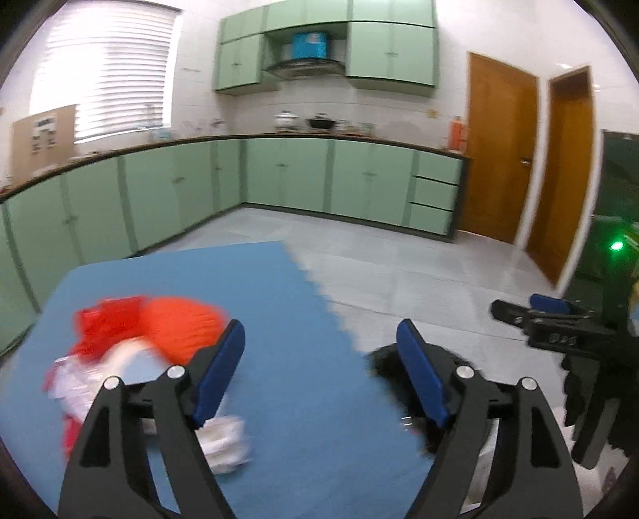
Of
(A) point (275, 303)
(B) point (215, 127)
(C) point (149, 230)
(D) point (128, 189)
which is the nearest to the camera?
(A) point (275, 303)

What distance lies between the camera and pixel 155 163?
132.5 centimetres

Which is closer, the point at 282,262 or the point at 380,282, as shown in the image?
the point at 282,262

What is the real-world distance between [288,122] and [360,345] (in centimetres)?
219.2

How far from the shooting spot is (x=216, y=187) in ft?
6.66

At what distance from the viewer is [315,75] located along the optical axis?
2098mm

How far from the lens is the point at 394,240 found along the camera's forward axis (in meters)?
1.92

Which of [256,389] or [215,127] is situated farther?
[215,127]

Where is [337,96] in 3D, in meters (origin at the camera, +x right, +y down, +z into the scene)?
(0.166, -1.763, 2.188)

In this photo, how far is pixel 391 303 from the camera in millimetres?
1186

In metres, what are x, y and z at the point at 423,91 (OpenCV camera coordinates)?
(0.932, -1.568, 1.713)

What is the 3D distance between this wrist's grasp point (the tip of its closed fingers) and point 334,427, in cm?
12.1

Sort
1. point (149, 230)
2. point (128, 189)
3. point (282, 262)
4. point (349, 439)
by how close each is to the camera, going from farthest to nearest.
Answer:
point (149, 230) > point (128, 189) > point (282, 262) > point (349, 439)

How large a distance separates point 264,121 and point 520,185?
3.02 metres

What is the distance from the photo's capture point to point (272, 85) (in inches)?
84.87

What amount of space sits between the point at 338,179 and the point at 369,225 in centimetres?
49.4

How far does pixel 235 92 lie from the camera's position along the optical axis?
2.27 metres

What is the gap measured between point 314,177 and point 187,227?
1199 mm

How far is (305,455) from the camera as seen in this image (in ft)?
0.50

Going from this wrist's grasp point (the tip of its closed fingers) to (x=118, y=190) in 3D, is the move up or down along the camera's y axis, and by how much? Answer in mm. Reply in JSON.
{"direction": "up", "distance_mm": 485}

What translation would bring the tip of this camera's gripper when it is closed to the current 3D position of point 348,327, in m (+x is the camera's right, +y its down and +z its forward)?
(0.115, 0.244, 0.891)

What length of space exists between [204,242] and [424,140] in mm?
2243

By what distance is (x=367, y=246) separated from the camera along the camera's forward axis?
1767 millimetres

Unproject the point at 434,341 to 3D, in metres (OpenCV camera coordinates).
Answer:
(0.488, 0.345, 0.951)

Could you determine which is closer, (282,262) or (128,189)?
(282,262)

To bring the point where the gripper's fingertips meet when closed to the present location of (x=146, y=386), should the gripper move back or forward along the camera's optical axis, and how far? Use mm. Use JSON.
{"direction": "back", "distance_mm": 68}

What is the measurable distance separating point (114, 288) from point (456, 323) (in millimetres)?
1291
